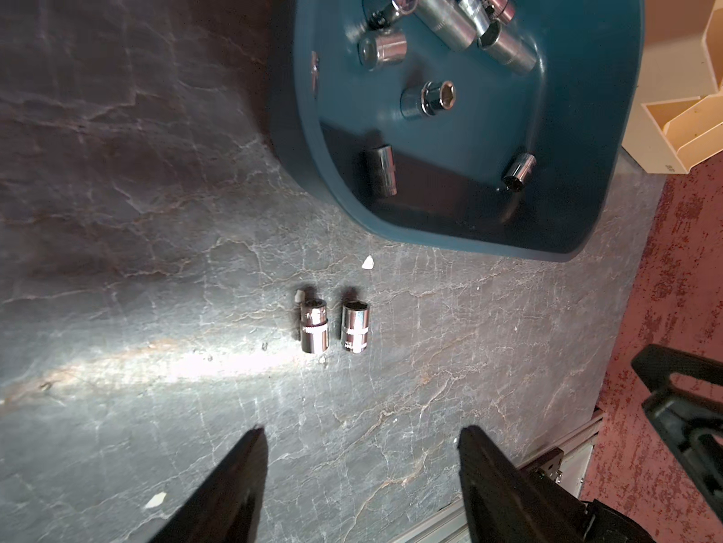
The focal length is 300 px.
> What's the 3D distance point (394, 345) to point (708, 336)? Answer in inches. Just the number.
25.3
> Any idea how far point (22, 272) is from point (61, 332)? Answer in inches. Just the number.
0.9
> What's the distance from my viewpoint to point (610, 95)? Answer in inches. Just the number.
8.5
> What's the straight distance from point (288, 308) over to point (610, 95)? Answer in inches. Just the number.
10.3
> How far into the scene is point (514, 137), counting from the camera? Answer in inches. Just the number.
9.7
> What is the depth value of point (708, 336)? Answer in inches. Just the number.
20.4
